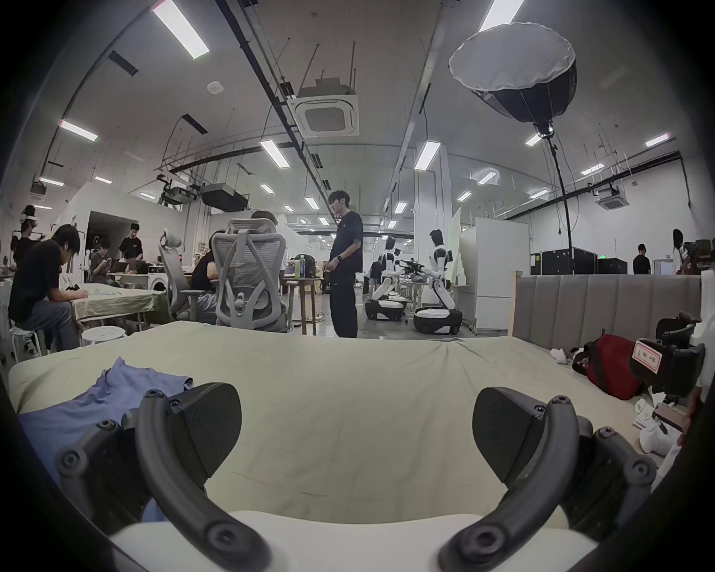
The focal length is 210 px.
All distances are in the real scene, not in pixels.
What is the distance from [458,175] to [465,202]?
0.926 meters

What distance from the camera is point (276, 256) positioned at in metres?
1.269

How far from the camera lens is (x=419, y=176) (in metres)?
5.789

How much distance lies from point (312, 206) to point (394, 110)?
15.245 ft

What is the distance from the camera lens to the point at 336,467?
0.822ft

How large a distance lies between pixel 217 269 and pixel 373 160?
6595mm

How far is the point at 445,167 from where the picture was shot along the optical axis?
18.345 feet

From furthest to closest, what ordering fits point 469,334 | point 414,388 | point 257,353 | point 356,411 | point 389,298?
point 389,298 → point 469,334 → point 257,353 → point 414,388 → point 356,411

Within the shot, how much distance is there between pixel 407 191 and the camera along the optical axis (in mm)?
6620

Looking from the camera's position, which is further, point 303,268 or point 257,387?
point 303,268

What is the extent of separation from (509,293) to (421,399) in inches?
125.37

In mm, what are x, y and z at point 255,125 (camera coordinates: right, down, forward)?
(-2596, -4086, 3939)

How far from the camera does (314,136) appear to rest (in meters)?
3.119

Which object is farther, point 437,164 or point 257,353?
point 437,164

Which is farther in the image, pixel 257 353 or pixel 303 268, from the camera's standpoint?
pixel 303 268

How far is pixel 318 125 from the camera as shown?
2.817 meters

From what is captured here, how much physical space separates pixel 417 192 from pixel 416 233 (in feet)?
4.281

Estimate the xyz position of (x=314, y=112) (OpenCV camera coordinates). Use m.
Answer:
(-0.666, -2.656, 2.475)

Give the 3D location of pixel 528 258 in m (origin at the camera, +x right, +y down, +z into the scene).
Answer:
(2.732, -0.454, 2.666)

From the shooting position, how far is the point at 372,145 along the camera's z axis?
222.83 inches

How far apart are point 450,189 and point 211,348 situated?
22.266 feet

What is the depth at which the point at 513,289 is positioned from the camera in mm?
1017

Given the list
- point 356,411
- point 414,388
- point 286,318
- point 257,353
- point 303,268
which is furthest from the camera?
point 303,268
